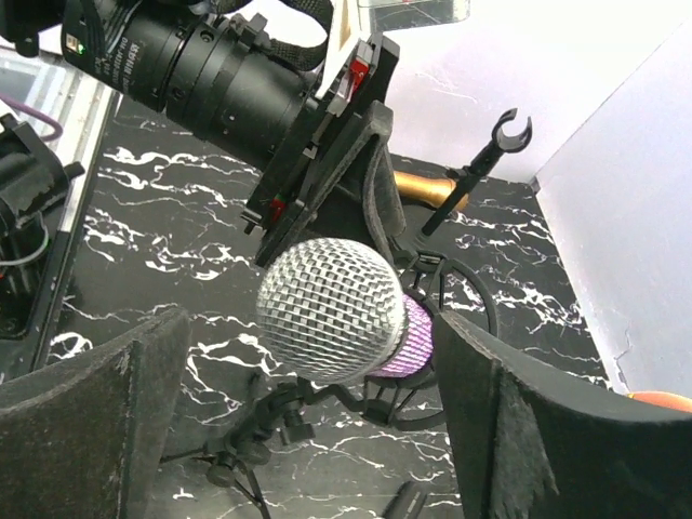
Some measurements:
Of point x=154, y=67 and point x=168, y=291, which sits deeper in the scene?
point x=168, y=291
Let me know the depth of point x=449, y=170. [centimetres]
78.4cm
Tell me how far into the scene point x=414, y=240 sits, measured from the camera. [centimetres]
65.1cm
